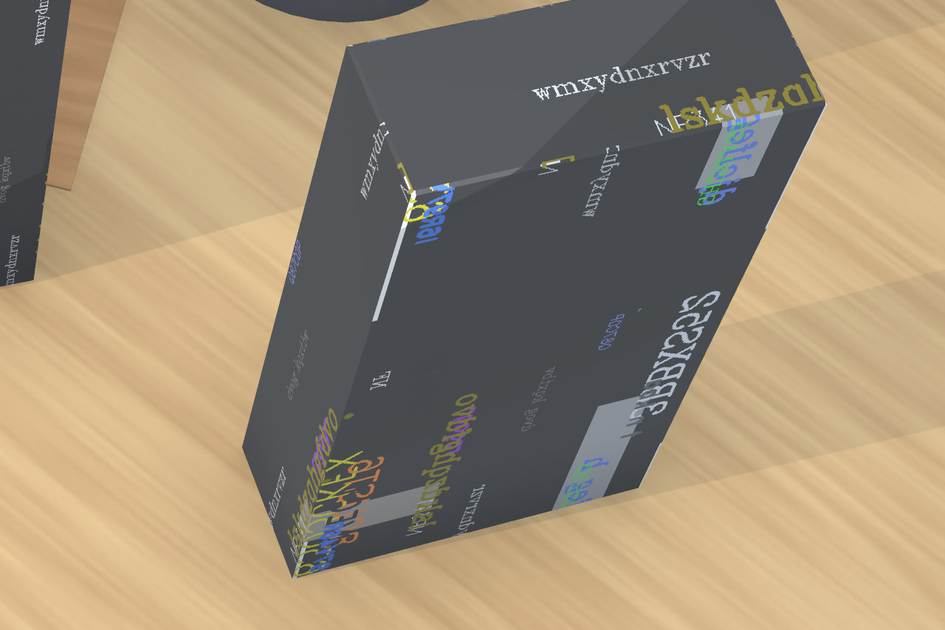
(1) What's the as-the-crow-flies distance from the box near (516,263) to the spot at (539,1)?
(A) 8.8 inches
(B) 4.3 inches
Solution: A
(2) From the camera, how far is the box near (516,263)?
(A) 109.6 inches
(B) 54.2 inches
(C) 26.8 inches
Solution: C
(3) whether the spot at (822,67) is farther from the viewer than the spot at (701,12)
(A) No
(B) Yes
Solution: B
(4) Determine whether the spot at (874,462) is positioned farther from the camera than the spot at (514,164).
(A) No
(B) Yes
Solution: B
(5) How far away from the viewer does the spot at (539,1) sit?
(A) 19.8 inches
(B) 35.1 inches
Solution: B
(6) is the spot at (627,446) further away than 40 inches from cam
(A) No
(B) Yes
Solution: A
